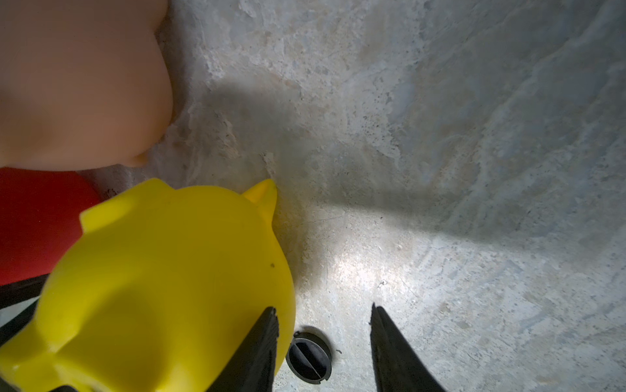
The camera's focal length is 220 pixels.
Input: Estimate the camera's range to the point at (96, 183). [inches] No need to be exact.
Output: Roughly 9 in.
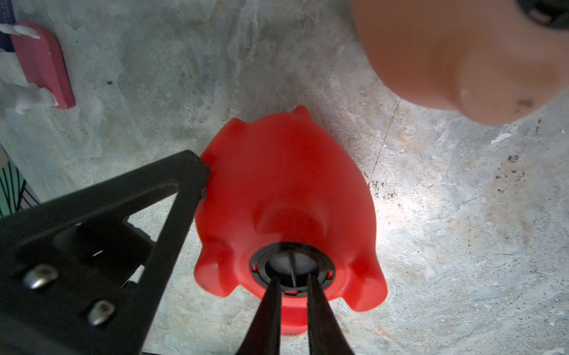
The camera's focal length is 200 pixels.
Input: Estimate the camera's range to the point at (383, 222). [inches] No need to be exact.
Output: Roughly 7 in.
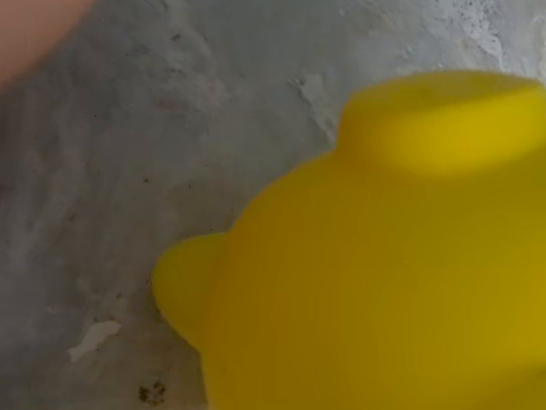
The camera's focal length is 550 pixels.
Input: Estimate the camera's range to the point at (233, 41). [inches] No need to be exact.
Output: Roughly 6 in.
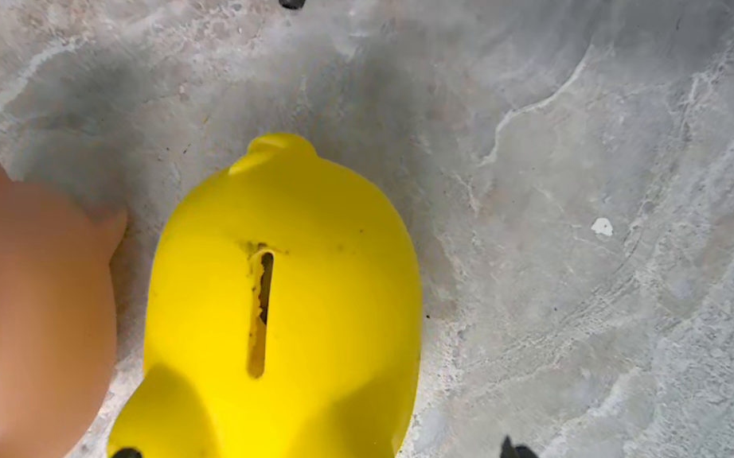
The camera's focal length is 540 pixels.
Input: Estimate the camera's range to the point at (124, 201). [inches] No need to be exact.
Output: Roughly 10 in.
